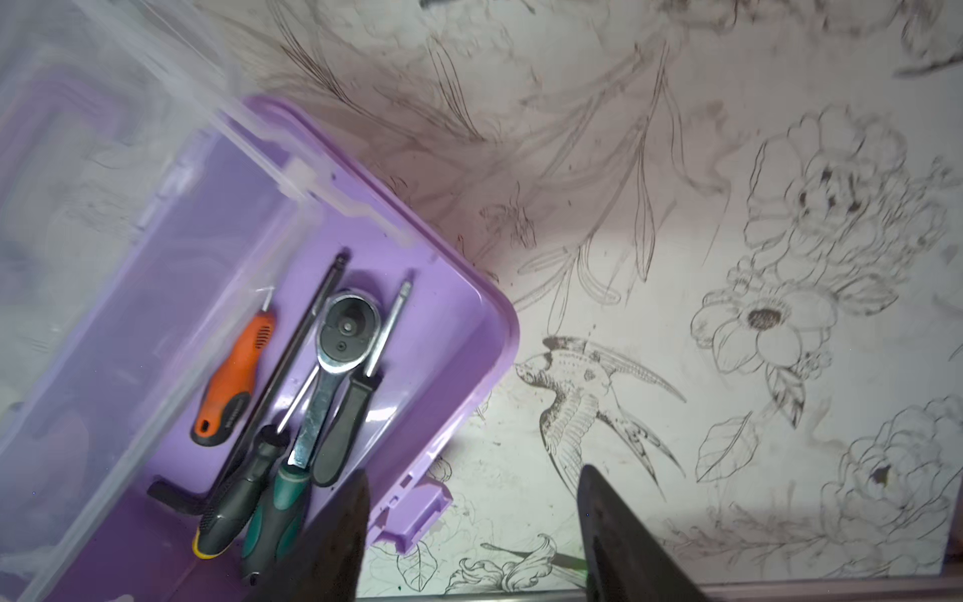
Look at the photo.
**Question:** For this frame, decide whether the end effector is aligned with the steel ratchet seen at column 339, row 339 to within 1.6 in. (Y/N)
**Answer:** N

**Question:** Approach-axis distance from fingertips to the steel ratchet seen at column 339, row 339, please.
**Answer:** 109 mm

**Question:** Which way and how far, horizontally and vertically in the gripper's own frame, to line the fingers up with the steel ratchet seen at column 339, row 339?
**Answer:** left by 82 mm; down by 26 mm

